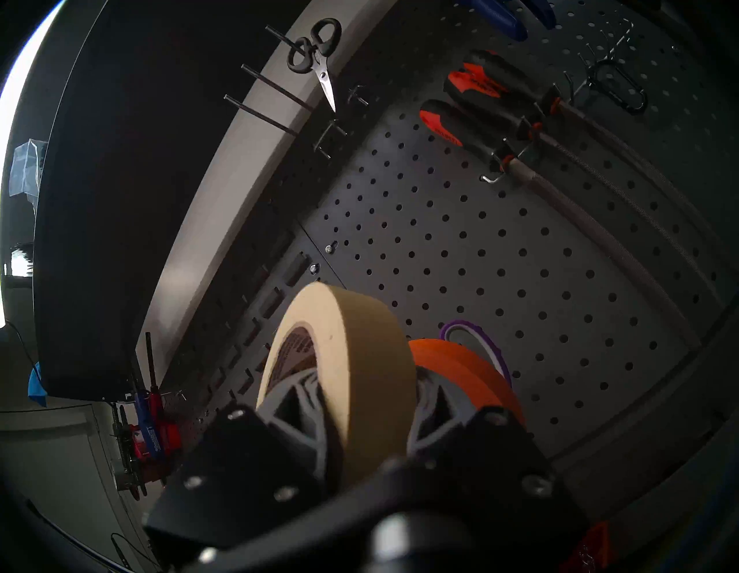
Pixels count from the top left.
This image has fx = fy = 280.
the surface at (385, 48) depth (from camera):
0.32 meters
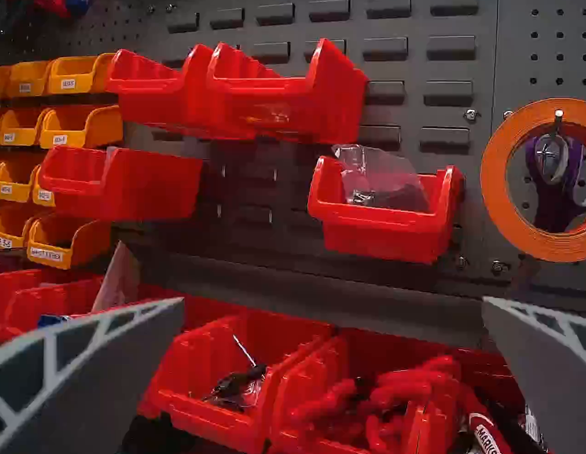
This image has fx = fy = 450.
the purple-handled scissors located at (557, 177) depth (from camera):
0.34 meters
